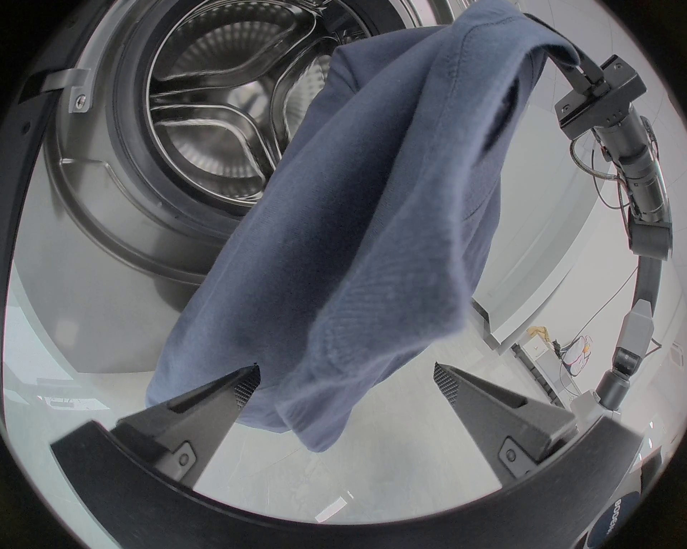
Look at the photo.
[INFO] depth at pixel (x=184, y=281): 169mm.
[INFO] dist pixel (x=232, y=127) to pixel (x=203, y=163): 98mm.
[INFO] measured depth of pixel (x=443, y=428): 463mm.
